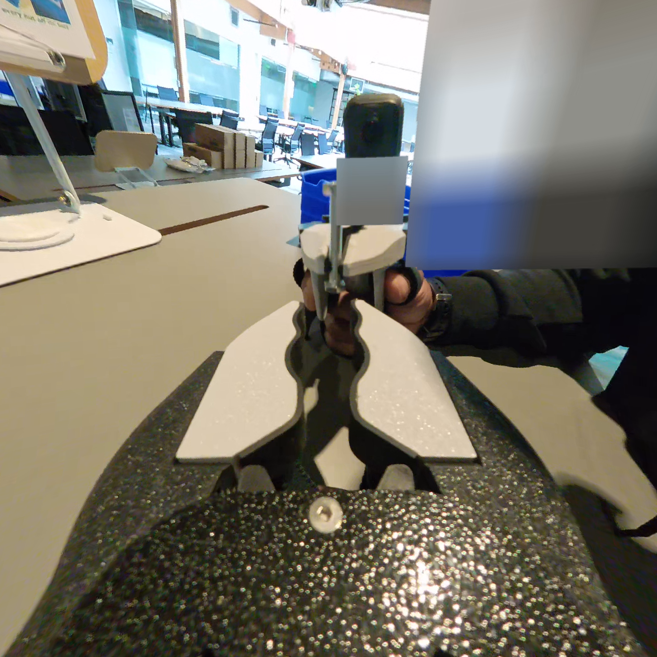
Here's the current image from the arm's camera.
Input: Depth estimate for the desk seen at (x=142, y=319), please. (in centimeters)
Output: 24.8
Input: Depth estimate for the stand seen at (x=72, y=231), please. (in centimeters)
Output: 32.1
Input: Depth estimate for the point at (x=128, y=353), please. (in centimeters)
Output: 21.6
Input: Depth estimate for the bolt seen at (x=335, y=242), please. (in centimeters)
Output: 12.2
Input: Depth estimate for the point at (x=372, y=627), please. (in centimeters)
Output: 3.8
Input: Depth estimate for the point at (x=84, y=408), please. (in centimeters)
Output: 17.6
